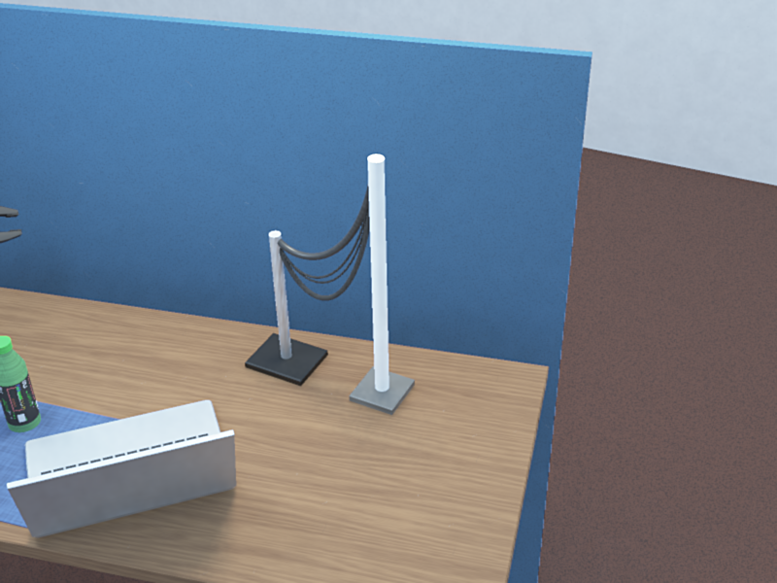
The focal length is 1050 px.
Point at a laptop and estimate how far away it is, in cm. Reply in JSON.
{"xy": [124, 474], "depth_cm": 146.0}
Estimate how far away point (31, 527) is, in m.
1.511
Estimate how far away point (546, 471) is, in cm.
223.3
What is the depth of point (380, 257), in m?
1.619
